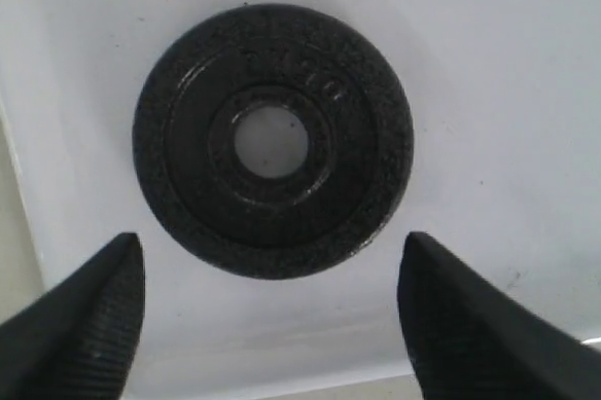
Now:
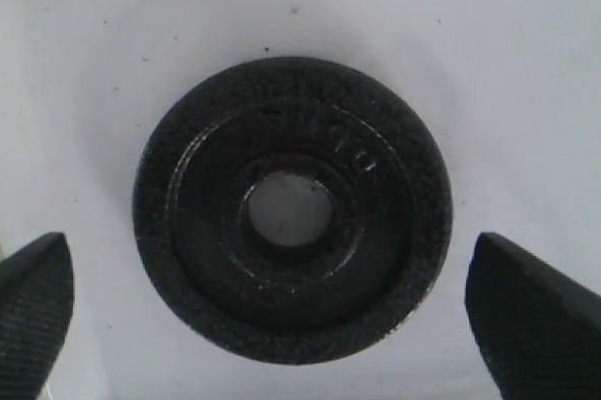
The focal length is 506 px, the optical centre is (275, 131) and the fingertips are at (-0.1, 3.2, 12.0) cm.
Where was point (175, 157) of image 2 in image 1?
[167, 95]
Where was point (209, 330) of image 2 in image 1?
[203, 249]
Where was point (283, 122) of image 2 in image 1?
[260, 59]
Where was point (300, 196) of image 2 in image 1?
[280, 131]
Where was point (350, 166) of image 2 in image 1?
[320, 95]
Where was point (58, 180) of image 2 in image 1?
[67, 128]
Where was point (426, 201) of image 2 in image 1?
[387, 120]
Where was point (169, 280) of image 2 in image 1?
[166, 205]
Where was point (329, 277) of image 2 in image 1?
[307, 195]
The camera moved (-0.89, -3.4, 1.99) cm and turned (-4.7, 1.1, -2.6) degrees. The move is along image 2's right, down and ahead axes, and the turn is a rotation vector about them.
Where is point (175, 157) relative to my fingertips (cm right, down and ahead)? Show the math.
In image 1: (167, 95)
Lens distortion: small
With the camera's turn undone = (167, 95) rotated by (4.7, -1.1, 2.6) degrees = (158, 48)
Disparity in y = 48 - 157 = -109 px
Pixels from centre = 48 - 131 = -83 px
Depth = (focal length * move down - pixels from centre * move ahead) / disparity = (506 * (-3.4) - (-83) * 1.99) / (-109) = (-1720.4 - (-165.17)) / (-109) = -1555.23 / (-109) = 14.3 cm
Right of the camera = (x - centre x) * depth / focal length = (175 - 275) * 14.3 / 506 = -2.8 cm
Down from the camera = (y - centre y) * depth / focal length = (157 - 131) * 14.3 / 506 = 0.7 cm
Offset = (right, down, depth) - fingertips = (-2.8, 0.7, 14.3) - (-0.1, 3.2, 12.0) = (-2.7, -2.5, 2.3) cm
Between the fingers? no
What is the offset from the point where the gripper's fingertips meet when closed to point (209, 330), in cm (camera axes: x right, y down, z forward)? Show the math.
In image 1: (203, 249)
Lens distortion: small
With the camera's turn undone = (203, 249) rotated by (4.7, -1.1, 2.6) degrees = (190, 203)
Disparity in y = 203 - 330 = -127 px
Pixels from centre = 203 - 131 = 72 px
Depth = (focal length * move down - pixels from centre * move ahead) / disparity = (506 * (-3.4) - 72 * 1.99) / (-127) = (-1720.4 - 143.28) / (-127) = -1863.68 / (-127) = 14.7 cm
Right of the camera = (x - centre x) * depth / focal length = (209 - 275) * 14.7 / 506 = -1.9 cm
Down from the camera = (y - centre y) * depth / focal length = (330 - 131) * 14.7 / 506 = 5.8 cm
Offset = (right, down, depth) - fingertips = (-1.9, 5.8, 14.7) - (-0.1, 3.2, 12.0) = (-1.8, 2.6, 2.7) cm
Between the fingers? no
